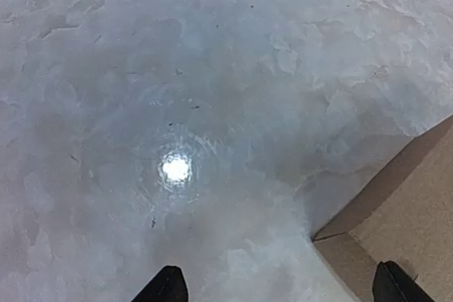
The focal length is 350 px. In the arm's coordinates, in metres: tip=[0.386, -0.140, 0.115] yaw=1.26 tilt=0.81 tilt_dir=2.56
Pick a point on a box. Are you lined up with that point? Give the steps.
Box: at (450, 211)
Spot straight below the gripper: (228, 250)
Gap right in the image: about 0.101 m
Gap up in the image: about 0.017 m
Image right, in the arm's axes = (cos(yaw), sin(yaw)) = (cos(1.26), sin(1.26)) = (0.306, 0.952)
Image up, in the arm's axes = (-sin(yaw), cos(yaw)) = (-0.952, 0.306)
Move = gap right * image right + gap up * image up = 0.101 * (0.306, 0.952) + 0.017 * (-0.952, 0.306) = (0.015, 0.101) m
Goal = tip + move = (0.386, -0.140) + (0.015, 0.101) = (0.401, -0.039) m
Distance to move = sqrt(0.015^2 + 0.101^2) = 0.102 m
Lined up (within 0.02 m)? 0.102 >= 0.02, so no
